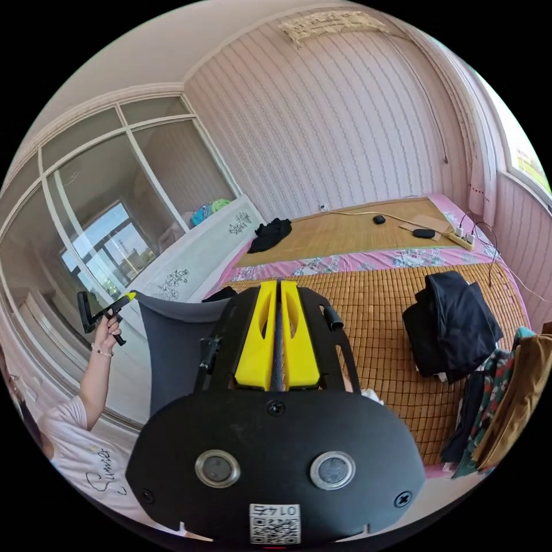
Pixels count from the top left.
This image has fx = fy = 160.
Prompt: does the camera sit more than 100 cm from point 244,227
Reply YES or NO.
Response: YES.

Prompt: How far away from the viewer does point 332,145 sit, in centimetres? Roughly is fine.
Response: That's 111 cm.

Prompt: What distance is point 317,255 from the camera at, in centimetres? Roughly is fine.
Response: The depth is 105 cm.

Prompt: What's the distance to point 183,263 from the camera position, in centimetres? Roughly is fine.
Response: Estimated at 124 cm.

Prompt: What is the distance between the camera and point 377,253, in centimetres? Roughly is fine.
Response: About 80 cm.

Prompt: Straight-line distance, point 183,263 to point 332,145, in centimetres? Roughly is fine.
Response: 170 cm or so.

